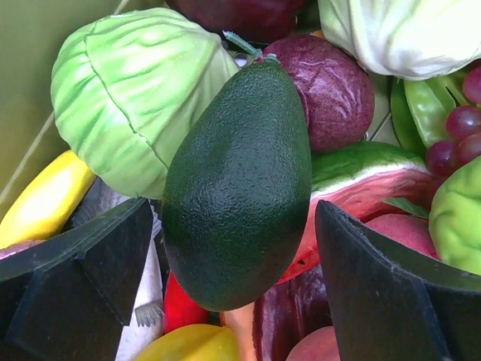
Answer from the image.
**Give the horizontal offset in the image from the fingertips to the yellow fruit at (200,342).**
1.7 cm left, roughly.

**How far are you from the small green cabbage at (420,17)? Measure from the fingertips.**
My estimate: 10.2 cm.

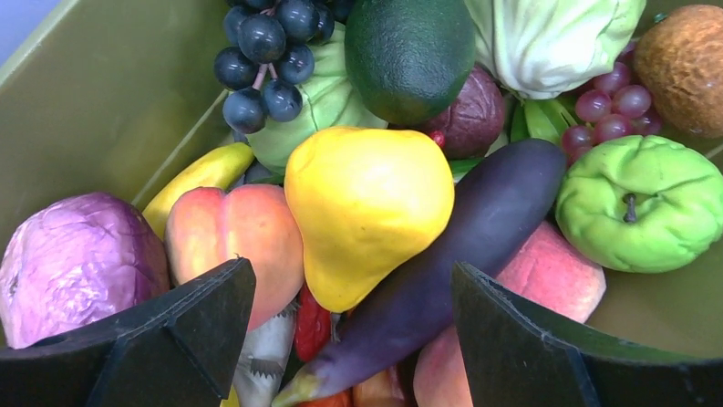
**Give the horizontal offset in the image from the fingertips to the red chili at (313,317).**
2.5 cm left, roughly.

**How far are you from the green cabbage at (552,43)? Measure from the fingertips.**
My estimate: 15.1 cm.

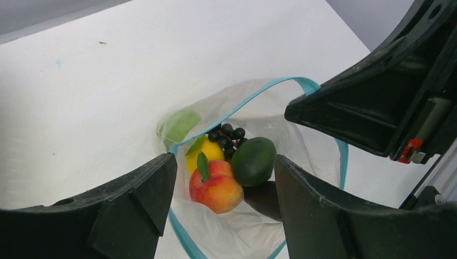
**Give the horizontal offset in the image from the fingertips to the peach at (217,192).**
1.5 cm left, roughly.

